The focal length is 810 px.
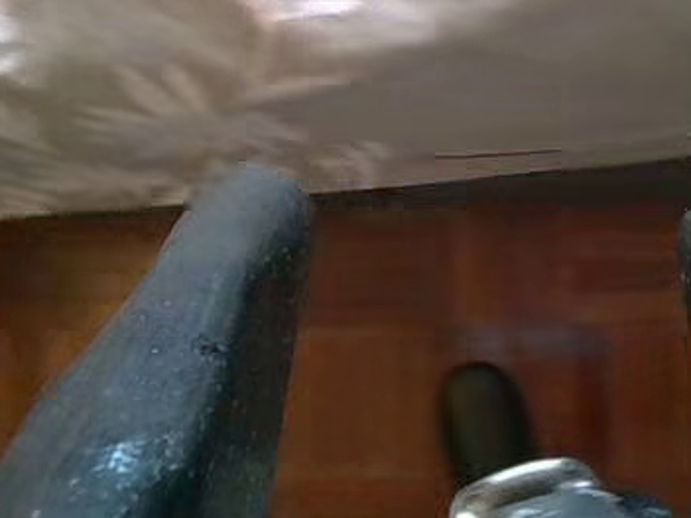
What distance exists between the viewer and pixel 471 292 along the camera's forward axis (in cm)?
68.3

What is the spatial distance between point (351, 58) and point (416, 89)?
1.07 inches

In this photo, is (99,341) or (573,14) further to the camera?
(573,14)

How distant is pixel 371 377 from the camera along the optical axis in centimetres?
69.4

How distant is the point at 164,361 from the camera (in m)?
0.07

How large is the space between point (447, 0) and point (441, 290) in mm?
443

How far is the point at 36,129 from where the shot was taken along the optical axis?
322mm

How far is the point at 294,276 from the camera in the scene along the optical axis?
0.304 feet

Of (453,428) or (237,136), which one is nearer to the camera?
(237,136)

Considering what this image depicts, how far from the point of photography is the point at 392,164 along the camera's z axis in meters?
0.34

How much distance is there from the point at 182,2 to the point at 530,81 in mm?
127

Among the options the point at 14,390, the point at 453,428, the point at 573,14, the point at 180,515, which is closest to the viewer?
the point at 180,515

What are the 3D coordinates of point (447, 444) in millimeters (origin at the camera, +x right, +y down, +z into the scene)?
(84, 150, 662)

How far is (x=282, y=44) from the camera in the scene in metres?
0.28

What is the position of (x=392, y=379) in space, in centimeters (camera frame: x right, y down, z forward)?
(4.1, 10.1, 69.1)

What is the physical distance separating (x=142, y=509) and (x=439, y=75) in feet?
0.80

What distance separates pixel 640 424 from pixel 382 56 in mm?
487

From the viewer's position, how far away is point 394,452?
0.69m

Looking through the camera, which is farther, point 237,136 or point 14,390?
point 14,390

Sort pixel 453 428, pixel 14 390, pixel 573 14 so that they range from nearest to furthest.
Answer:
1. pixel 573 14
2. pixel 453 428
3. pixel 14 390

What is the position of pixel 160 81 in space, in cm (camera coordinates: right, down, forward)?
(-6.8, -6.6, 29.8)

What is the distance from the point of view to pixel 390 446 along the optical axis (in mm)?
690

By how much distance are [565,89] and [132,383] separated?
253 millimetres
